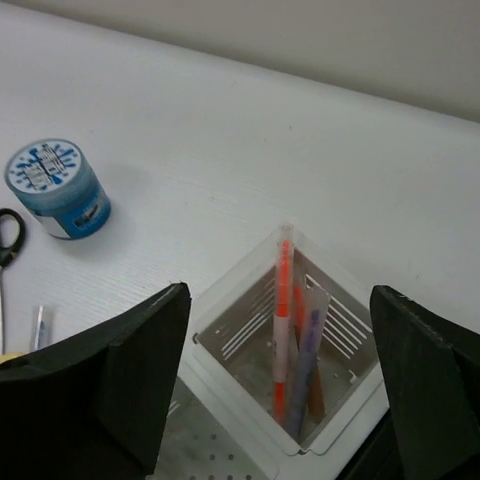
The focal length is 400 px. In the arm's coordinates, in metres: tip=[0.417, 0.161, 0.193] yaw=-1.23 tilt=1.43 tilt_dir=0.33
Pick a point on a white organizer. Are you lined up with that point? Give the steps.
White organizer: at (213, 450)
Going straight down, the gripper lands at: (272, 368)
Gap right in the picture ≈ -0.038 m
Gap up in the picture ≈ -0.041 m
Picture right, in the arm's axes = (cos(yaw), sin(yaw)) = (cos(-1.23), sin(-1.23)) = (0.334, -0.942)
Picture up, in the arm's axes = (-sin(yaw), cos(yaw)) = (0.942, 0.334)
Move = gap right * picture right + gap up * picture up = -0.038 * (0.334, -0.942) + (-0.041) * (0.942, 0.334) = (-0.051, 0.022) m
New position = tip + move = (0.417, 0.161) + (-0.051, 0.022) = (0.366, 0.183) m
Distance to move = sqrt((-0.051)^2 + 0.022^2) = 0.056 m
Lined up (within 0.02 m)? 0.056 >= 0.02, so no
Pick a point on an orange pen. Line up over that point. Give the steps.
Orange pen: at (286, 245)
Going straight down, the gripper lands at: (272, 368)
Gap right in the picture ≈ 0.007 m
Gap up in the picture ≈ 0.049 m
Picture right, in the arm's axes = (cos(yaw), sin(yaw)) = (cos(-1.23), sin(-1.23)) = (0.334, -0.942)
Picture up, in the arm's axes = (-sin(yaw), cos(yaw)) = (0.942, 0.334)
Move = gap right * picture right + gap up * picture up = 0.007 * (0.334, -0.942) + 0.049 * (0.942, 0.334) = (0.048, 0.010) m
New position = tip + move = (0.417, 0.161) + (0.048, 0.010) = (0.465, 0.171) m
Distance to move = sqrt(0.048^2 + 0.010^2) = 0.049 m
Lined up to begin with (within 0.02 m)? 0.049 >= 0.02, so no
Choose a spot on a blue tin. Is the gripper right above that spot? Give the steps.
Blue tin: at (51, 175)
Going straight down, the gripper lands at: (272, 368)
Gap right in the picture ≈ -0.184 m
Gap up in the picture ≈ 0.155 m
Picture right, in the arm's axes = (cos(yaw), sin(yaw)) = (cos(-1.23), sin(-1.23)) = (0.334, -0.942)
Picture up, in the arm's axes = (-sin(yaw), cos(yaw)) = (0.942, 0.334)
Move = gap right * picture right + gap up * picture up = -0.184 * (0.334, -0.942) + 0.155 * (0.942, 0.334) = (0.085, 0.225) m
New position = tip + move = (0.417, 0.161) + (0.085, 0.225) = (0.502, 0.386) m
Distance to move = sqrt(0.085^2 + 0.225^2) = 0.241 m
Lined up (within 0.02 m)? 0.241 >= 0.02, so no
